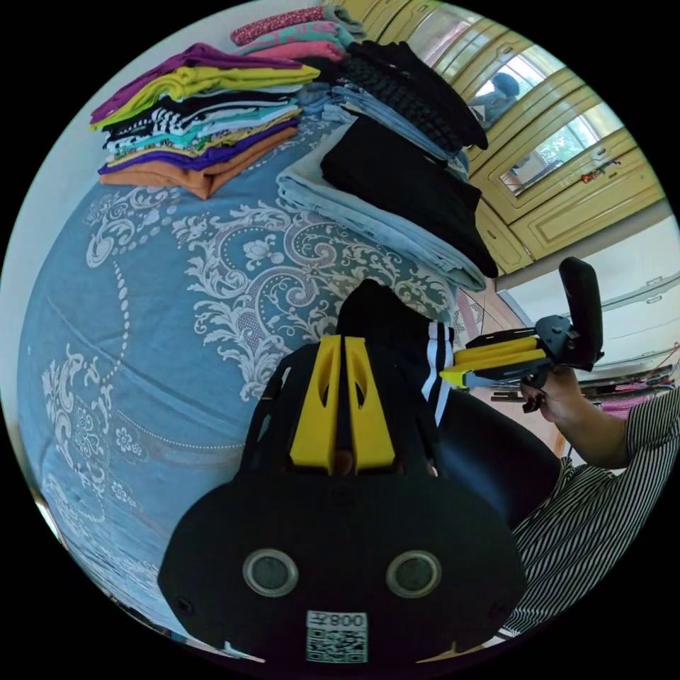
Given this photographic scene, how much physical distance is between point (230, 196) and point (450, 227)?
0.601m

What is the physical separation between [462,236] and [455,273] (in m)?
0.117

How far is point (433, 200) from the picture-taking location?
0.451 metres

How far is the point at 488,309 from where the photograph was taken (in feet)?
6.743

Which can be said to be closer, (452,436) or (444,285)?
(452,436)

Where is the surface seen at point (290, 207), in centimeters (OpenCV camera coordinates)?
(-13.8, -37.1, 44.7)

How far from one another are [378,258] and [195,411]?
1.868 ft

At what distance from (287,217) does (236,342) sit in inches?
13.35

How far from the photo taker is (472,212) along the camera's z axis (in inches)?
23.09

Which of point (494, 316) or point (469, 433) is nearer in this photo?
point (469, 433)

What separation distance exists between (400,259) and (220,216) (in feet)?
1.653

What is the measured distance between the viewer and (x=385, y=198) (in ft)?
1.308

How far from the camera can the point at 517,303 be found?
2.070 m

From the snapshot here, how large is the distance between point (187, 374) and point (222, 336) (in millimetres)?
113

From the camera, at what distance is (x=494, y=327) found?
6.744 ft

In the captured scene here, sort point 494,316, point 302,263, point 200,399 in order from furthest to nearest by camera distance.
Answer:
point 494,316
point 302,263
point 200,399

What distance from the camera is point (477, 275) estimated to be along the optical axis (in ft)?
1.585

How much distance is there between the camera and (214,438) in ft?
1.093

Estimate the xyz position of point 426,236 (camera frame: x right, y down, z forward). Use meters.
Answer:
(0.215, -0.280, 0.438)

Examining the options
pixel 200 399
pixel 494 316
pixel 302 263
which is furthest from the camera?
pixel 494 316

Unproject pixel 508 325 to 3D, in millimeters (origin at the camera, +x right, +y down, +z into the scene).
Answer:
(2317, -292, 2177)

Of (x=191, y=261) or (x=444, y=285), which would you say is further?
(x=444, y=285)

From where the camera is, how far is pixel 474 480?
0.376 m
